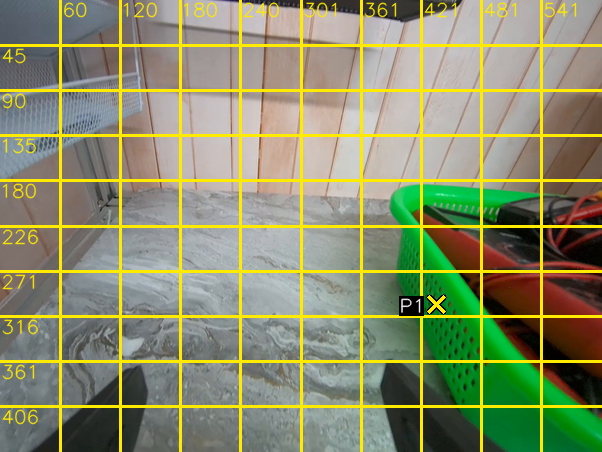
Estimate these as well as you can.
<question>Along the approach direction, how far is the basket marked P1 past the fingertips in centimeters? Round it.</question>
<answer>Approx. 10 centimeters.</answer>
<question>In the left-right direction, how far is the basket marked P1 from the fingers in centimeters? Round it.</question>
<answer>Right: 14 centimeters.</answer>
